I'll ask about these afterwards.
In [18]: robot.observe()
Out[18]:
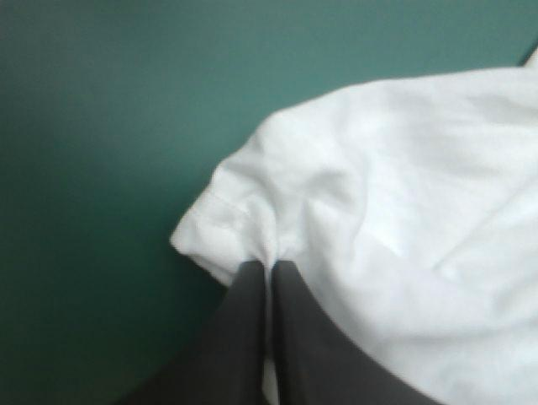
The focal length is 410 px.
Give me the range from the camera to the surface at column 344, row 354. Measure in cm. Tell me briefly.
Looks like 7.2 cm.
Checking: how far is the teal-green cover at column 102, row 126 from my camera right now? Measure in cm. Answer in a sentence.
Its depth is about 15.7 cm.
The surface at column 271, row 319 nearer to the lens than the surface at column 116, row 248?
Yes
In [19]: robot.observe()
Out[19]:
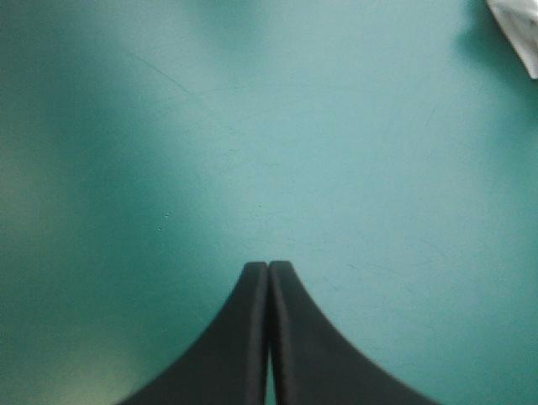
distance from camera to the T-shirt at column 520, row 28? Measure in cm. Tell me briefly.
Close to 45.1 cm.
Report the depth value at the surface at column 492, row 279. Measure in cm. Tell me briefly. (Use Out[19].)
Around 38.1 cm.
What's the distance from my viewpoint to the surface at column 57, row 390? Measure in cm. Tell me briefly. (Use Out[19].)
Close to 34.9 cm.
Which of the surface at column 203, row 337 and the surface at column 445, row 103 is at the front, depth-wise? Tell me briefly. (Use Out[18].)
Should be the surface at column 203, row 337.
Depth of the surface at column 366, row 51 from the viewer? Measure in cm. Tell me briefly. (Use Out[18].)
Looks like 16.9 cm.
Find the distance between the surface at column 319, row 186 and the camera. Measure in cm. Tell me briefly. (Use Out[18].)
15.4 cm, roughly.
